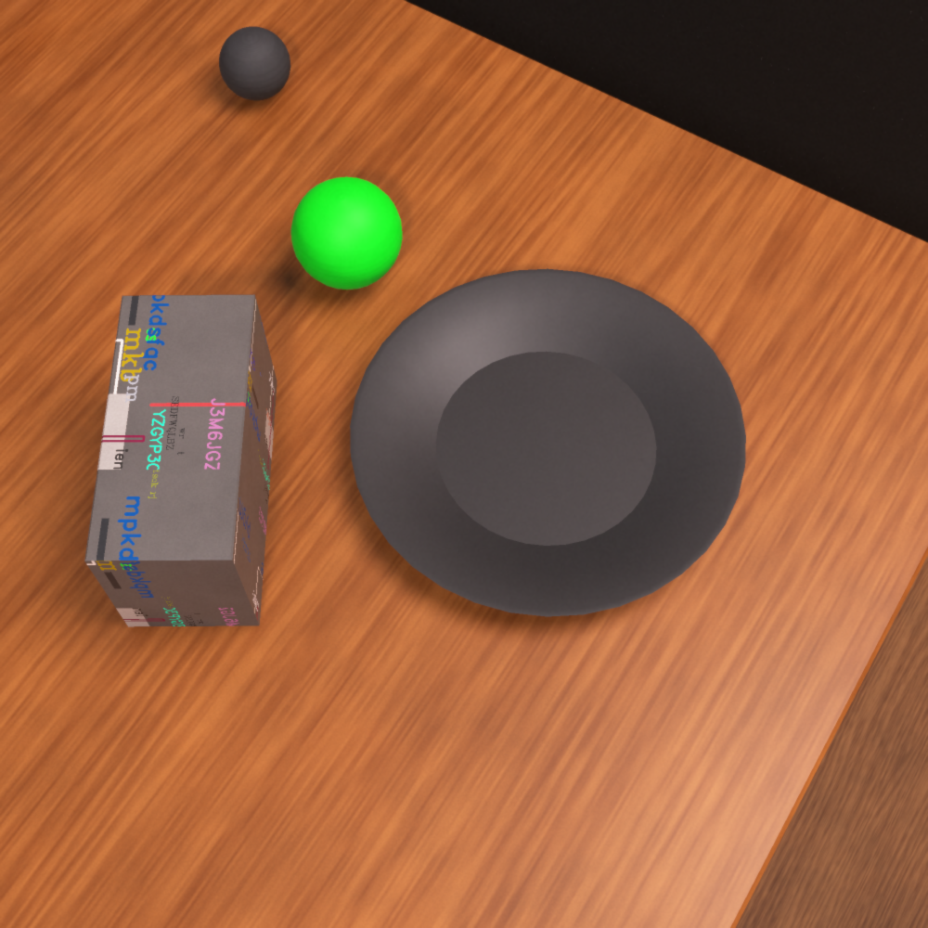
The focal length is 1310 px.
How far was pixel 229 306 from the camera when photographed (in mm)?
590

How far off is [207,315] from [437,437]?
12.8 cm

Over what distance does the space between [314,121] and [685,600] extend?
0.346 m

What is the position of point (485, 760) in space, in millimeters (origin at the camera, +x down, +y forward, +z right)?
(130, 573, 10)

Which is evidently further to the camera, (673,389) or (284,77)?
(284,77)

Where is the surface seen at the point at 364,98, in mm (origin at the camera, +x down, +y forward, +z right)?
(-209, 750, -57)

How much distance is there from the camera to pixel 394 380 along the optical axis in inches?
25.43

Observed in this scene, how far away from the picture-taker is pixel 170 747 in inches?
22.69

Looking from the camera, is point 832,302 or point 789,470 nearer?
point 789,470

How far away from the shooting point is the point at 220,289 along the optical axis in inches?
27.13

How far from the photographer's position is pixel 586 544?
0.615 m

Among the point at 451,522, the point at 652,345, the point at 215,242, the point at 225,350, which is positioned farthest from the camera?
the point at 215,242

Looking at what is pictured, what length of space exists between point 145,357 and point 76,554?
0.353 feet

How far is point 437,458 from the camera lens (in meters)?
0.637

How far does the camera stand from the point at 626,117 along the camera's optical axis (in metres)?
0.742

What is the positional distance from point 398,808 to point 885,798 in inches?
30.18

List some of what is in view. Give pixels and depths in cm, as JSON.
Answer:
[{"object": "ball", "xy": [254, 63], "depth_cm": 71.7}]

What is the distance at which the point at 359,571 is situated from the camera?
0.615 metres
